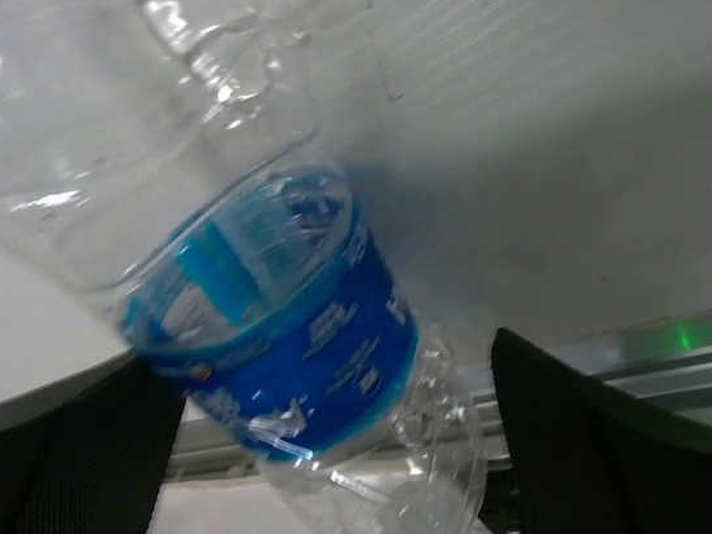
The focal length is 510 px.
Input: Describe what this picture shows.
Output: A clear plastic bottle with a blue label is seen up close between two dark gripper fingers, with a plain greyish surface behind it.
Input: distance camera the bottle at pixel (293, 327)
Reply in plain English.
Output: 9.5 centimetres.
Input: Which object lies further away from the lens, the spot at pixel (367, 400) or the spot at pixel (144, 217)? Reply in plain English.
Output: I'd go with the spot at pixel (144, 217).
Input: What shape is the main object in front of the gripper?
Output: It is roughly cylindrical, with a narrower waist where the label wraps around it.
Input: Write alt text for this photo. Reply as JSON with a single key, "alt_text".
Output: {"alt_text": "Close-up of a transparent plastic bottle with a blue label, tilted between the dark fingers of a gripper."}
